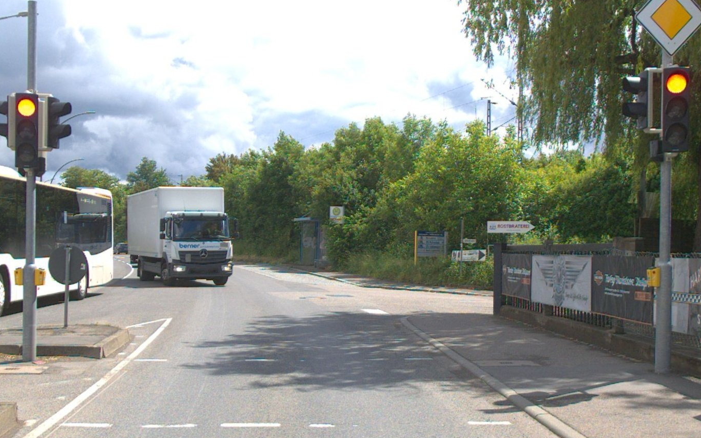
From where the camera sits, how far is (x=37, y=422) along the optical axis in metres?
6.77

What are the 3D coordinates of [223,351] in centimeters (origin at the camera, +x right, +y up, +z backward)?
(-178, -177, -1156)

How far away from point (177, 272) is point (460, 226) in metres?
13.3

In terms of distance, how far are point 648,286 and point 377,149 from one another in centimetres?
3829

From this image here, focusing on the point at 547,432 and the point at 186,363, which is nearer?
the point at 547,432

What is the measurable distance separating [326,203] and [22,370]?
125ft

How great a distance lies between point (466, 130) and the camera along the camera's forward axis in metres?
37.2

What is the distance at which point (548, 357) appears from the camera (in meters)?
10.7

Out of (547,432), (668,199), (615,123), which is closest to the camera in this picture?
(547,432)

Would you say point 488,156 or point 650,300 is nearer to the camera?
point 650,300

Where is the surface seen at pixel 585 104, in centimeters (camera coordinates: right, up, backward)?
(538, 249, -1929)

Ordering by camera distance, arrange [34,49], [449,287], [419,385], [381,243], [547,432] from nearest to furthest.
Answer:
[547,432], [419,385], [34,49], [449,287], [381,243]

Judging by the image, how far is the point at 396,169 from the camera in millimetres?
40679

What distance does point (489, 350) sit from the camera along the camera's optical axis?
37.5 ft

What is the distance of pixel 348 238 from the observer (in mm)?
45125

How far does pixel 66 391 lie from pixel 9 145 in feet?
10.4

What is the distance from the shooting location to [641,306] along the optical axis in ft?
34.7

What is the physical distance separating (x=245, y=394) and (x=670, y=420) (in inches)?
156

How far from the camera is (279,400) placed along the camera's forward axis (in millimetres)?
8053

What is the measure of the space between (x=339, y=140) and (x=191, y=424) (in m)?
44.6

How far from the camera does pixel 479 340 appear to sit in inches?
489

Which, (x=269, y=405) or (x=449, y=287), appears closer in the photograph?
(x=269, y=405)

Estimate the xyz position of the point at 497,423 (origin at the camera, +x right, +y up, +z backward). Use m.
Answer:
(1.27, -1.69, -7.17)
